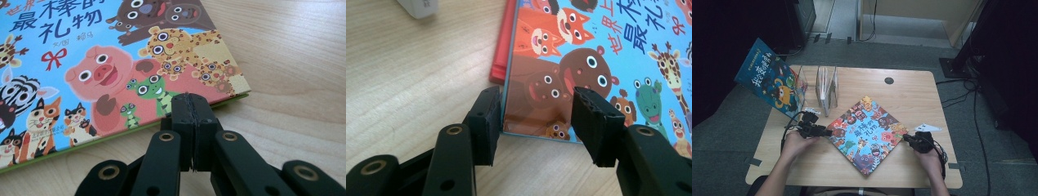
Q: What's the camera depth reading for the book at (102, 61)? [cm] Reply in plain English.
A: Roughly 13.7 cm.
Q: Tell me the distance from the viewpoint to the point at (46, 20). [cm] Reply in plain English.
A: The point at (46, 20) sits about 18.1 cm away.
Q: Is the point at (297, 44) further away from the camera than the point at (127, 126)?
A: yes
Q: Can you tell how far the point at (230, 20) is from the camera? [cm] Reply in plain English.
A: 16.5 cm from the camera.
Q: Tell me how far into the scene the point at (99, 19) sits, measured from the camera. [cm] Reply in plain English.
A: Looks like 16.9 cm.
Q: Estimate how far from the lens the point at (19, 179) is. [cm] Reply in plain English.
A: Somewhere near 12.7 cm.
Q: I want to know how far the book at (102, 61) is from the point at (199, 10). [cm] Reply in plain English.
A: About 9.2 cm, straight-line.
